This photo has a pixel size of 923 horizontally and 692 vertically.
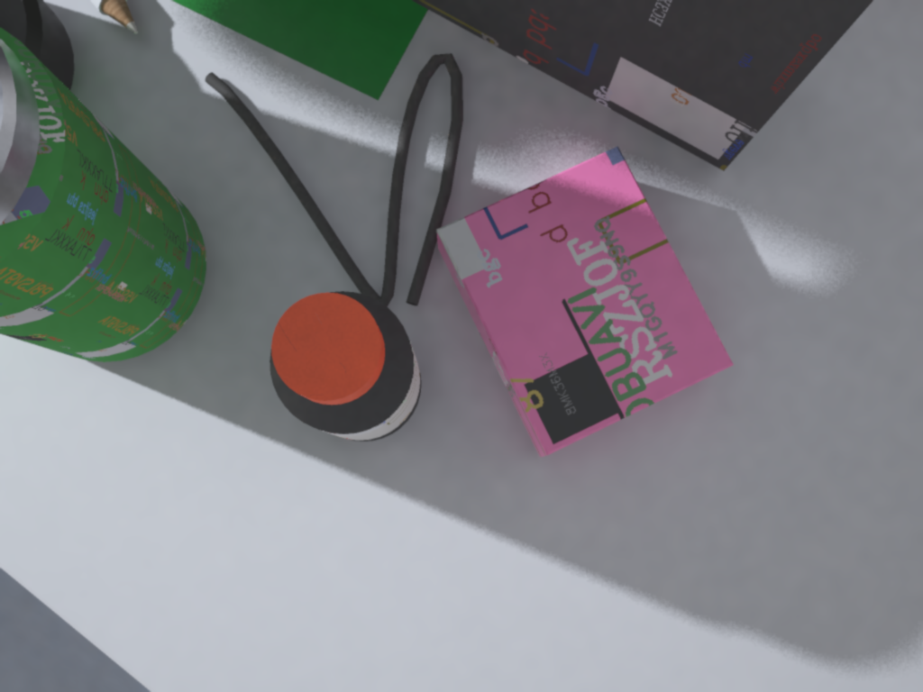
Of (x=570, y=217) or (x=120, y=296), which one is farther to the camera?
(x=570, y=217)

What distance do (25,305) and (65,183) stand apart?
1.66 inches

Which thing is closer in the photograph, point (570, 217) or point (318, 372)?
point (318, 372)

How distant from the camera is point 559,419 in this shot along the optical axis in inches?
12.00

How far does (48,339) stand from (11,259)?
0.07m

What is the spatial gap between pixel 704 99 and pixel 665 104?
2.0cm

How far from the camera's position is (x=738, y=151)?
1.073 ft

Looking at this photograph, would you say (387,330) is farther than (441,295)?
No

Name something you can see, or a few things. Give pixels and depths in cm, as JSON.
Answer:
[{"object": "box", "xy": [580, 301], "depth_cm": 31.1}]

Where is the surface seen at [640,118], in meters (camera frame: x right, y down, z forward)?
(0.071, -0.091, 0.344)

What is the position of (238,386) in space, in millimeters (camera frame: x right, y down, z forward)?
(-87, 16, 334)

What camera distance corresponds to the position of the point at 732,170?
34.8 cm

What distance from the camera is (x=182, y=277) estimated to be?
0.31 m

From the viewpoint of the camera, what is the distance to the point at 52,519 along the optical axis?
0.33m

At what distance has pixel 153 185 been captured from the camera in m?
0.29

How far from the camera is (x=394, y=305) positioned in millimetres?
339

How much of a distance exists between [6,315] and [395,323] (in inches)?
4.30

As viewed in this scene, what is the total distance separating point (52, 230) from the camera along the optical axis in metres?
0.22
